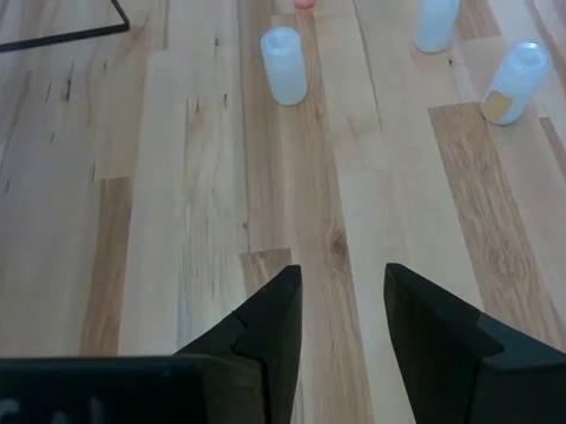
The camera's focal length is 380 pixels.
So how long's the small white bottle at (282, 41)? 6.5 cm
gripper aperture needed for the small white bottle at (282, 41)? 3.3 cm
